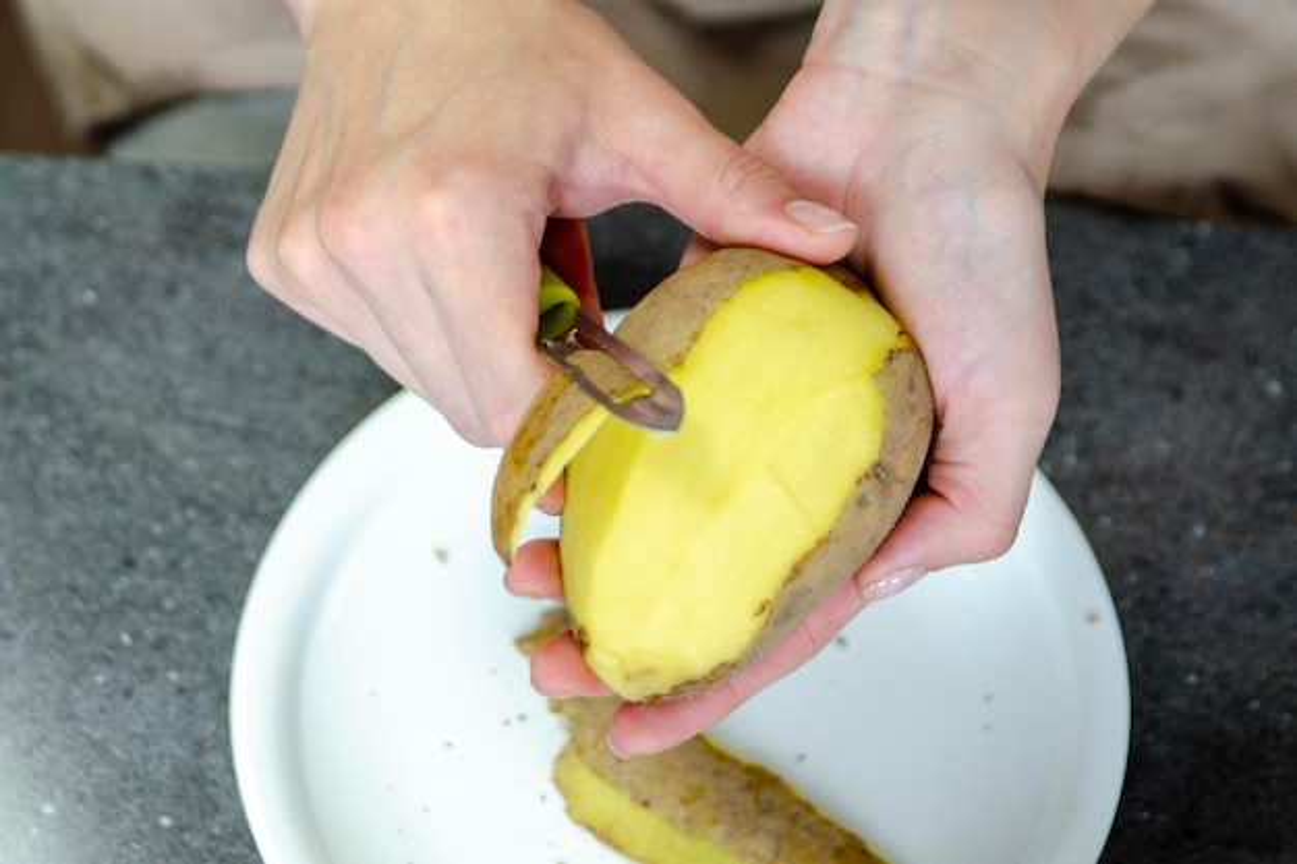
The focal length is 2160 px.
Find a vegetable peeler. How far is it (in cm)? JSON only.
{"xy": [593, 378], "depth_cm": 50.3}
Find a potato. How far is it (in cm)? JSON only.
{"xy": [726, 469], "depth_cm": 51.2}
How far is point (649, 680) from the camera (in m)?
0.529
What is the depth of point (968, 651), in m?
0.605
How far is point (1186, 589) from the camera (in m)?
0.645
